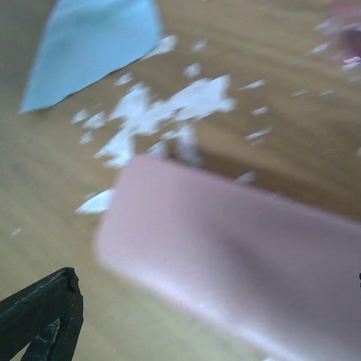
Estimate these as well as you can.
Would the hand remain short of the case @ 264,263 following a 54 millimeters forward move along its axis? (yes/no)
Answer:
no
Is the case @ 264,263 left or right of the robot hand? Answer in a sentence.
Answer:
With the gripper as reference, the case @ 264,263 sits to the right.
